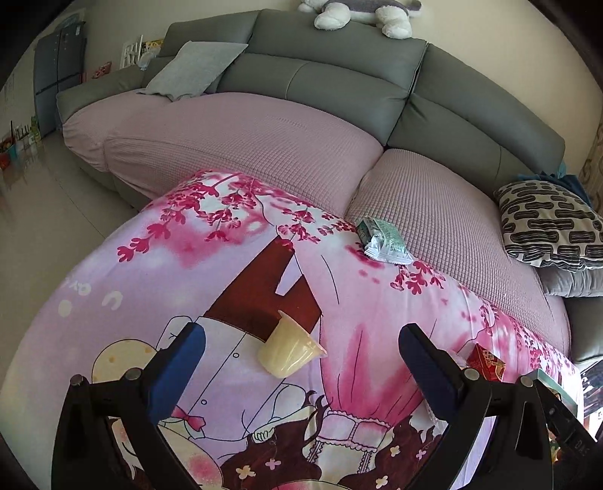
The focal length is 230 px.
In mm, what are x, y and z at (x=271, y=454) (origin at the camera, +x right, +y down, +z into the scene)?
(-21, 140, 122)

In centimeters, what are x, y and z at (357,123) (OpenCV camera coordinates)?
(20.1, -47.9, 69.9)

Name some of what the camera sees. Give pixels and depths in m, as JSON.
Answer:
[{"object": "pale yellow jelly cup", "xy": [288, 354], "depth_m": 0.145}, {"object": "pink cartoon cloth", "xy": [241, 264], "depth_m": 0.213}]

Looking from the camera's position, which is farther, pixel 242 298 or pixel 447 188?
pixel 447 188

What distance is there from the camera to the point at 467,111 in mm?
560

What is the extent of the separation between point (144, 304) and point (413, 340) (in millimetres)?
194

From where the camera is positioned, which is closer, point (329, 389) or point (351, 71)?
point (329, 389)

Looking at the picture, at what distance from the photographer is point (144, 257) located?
18.7cm

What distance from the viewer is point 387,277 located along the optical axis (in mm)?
252

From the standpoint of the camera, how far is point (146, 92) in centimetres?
65.4

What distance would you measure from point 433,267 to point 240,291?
272mm

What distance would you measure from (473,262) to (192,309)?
0.413m

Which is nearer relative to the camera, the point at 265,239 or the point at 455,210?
the point at 265,239

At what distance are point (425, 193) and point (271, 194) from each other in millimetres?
330

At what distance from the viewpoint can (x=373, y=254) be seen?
26.0cm

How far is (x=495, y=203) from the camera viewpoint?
55.2 centimetres

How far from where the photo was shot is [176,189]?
0.259m

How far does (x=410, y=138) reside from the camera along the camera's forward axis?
666mm
